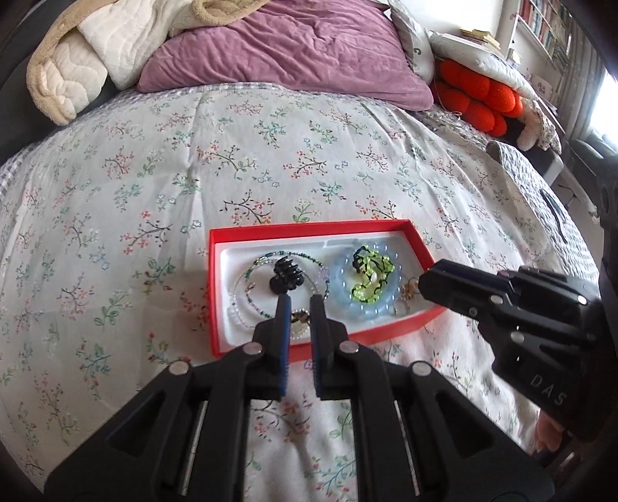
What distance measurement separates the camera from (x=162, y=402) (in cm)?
5.1

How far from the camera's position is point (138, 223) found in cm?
21.0

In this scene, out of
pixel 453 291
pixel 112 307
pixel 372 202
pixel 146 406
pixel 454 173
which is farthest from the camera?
pixel 454 173

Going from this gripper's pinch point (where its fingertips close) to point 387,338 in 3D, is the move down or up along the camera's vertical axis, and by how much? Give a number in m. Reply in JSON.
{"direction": "down", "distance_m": 0.046}

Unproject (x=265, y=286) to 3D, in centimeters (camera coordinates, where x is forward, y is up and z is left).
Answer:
(16.8, -3.1, 2.4)

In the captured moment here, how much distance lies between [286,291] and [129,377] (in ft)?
0.479

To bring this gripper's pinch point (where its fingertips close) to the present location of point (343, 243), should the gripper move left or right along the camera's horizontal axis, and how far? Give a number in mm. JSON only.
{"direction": "right", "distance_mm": 37}

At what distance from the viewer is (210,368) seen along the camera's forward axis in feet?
0.231

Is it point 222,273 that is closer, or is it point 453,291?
point 453,291

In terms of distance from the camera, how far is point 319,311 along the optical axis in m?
0.104

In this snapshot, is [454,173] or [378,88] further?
[378,88]

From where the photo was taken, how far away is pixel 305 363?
0.167 meters

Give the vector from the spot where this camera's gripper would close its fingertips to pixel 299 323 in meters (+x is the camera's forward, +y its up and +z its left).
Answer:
(0.018, -0.018, -0.001)

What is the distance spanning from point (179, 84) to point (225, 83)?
0.131m

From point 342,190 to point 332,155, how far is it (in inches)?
2.81

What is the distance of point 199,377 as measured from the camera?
65 mm

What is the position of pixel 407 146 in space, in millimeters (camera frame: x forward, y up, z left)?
(363, 169, -191)

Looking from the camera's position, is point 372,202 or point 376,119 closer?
point 372,202

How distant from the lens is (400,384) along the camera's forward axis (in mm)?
62

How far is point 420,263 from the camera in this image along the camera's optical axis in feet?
0.636

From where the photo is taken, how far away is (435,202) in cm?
31.1

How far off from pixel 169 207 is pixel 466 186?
1.568ft

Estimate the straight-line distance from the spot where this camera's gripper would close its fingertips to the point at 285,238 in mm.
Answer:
70

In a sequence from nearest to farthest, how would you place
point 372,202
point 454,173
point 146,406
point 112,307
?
point 146,406 → point 112,307 → point 372,202 → point 454,173

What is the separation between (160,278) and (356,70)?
0.626 m

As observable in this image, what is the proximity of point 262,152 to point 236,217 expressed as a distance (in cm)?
11.0

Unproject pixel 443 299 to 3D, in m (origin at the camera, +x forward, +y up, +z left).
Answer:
(0.108, -0.031, -0.078)
